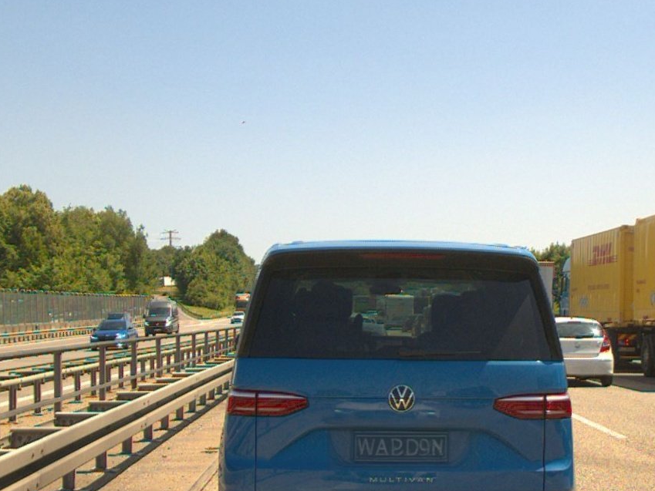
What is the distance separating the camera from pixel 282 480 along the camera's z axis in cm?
610

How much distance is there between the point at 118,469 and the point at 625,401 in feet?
42.5

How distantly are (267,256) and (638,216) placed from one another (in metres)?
28.4

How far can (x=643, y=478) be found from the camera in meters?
11.5

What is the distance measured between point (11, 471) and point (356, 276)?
2.12m

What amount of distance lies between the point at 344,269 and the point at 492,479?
1238 mm

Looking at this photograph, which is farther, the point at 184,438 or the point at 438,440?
the point at 184,438

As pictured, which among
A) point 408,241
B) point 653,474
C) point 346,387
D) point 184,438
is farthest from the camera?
point 184,438

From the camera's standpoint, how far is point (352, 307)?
626 cm

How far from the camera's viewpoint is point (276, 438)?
242 inches

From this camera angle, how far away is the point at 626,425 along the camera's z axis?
680 inches

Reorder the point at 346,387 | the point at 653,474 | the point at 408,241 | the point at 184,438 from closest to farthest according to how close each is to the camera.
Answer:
the point at 346,387 < the point at 408,241 < the point at 653,474 < the point at 184,438

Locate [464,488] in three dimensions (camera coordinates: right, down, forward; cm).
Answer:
(67, 114, 605)

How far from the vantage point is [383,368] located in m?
6.09

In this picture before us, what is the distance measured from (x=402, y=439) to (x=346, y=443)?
29cm

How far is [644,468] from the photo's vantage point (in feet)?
40.4

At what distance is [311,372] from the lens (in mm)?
6085

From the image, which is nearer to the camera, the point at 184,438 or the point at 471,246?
the point at 471,246

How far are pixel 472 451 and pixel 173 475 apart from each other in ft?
17.2

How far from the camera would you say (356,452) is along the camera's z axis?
6.01 metres

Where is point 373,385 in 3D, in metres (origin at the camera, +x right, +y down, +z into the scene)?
(0.23, 0.65, 6.10)

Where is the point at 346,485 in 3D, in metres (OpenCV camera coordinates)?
(0.09, 1.12, 6.04)

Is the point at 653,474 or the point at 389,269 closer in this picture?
the point at 389,269
